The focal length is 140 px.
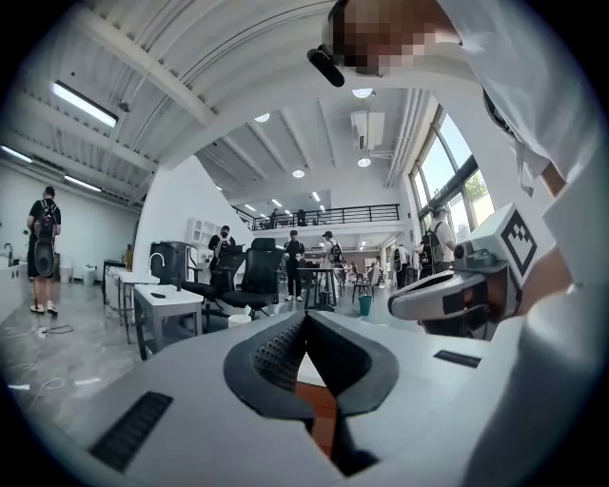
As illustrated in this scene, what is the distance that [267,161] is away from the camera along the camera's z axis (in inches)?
282.75

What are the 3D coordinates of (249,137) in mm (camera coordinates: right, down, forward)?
(-2575, -4855, 5542)

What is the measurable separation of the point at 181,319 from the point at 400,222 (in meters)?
7.723

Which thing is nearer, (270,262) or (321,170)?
(270,262)

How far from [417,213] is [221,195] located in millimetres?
7266

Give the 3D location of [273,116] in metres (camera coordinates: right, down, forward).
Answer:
(-1.269, -5.026, 4.582)

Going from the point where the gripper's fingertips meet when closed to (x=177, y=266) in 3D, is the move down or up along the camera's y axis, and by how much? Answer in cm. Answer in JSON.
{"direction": "down", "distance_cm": 35.0}

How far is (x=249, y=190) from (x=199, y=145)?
7.549 meters

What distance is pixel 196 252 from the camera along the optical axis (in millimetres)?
2291

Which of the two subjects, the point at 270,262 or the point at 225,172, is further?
the point at 225,172

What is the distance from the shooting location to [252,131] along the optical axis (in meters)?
5.232

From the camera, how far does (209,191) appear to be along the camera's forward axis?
12.413 feet

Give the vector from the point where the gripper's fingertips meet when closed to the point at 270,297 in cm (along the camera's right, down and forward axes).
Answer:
(-37.0, 53.0, 131.1)

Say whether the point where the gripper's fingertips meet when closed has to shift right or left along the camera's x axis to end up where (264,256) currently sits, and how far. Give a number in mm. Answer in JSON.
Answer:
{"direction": "left", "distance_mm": 561}

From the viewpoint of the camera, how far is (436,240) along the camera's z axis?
1.389 meters

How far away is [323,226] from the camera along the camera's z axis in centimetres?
679.4

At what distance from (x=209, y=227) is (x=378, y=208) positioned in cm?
700.0

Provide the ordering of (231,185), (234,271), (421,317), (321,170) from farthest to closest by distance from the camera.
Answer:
(231,185), (321,170), (234,271), (421,317)

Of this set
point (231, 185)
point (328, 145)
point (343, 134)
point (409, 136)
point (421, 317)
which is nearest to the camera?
point (421, 317)

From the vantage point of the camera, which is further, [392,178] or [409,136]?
[392,178]

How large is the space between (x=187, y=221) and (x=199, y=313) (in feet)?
10.738

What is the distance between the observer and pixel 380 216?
639.7 centimetres

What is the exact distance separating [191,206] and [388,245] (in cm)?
803.6

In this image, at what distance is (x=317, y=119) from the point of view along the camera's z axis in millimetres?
4629

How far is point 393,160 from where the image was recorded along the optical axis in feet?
15.658

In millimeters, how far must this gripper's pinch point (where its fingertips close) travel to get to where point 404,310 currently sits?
92

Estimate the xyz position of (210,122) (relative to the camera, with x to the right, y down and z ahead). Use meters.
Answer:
(-1.190, -1.510, 1.290)
